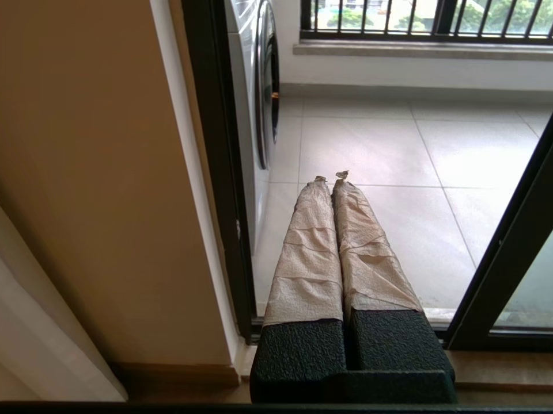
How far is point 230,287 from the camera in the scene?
84.3cm

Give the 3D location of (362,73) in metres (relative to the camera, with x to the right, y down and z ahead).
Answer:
(0.494, -0.757, 2.087)

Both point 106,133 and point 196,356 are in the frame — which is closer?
point 106,133

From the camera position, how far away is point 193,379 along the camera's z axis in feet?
3.080

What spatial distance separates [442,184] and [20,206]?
1463 mm

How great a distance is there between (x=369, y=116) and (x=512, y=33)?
37.17 inches

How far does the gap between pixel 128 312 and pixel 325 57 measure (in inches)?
68.22

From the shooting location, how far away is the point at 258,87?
971 mm

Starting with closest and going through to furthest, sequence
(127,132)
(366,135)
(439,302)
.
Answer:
(127,132), (439,302), (366,135)

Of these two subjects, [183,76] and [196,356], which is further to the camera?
[196,356]

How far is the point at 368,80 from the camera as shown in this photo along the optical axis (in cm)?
210.7

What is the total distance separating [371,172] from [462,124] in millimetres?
665

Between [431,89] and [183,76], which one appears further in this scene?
[431,89]

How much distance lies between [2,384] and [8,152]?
1.243ft

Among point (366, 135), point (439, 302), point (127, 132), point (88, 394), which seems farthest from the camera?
point (366, 135)

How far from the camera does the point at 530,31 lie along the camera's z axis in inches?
77.70

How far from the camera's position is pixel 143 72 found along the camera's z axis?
43.9 centimetres

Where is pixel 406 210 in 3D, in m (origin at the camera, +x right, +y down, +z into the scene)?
(0.516, 0.014, 1.436)

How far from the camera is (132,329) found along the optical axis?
2.721ft

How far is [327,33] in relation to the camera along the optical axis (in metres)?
2.051

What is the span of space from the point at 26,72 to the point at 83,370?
544 millimetres

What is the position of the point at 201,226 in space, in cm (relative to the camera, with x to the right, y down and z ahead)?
(-11.8, 3.3, 60.7)

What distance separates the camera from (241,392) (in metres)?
0.934
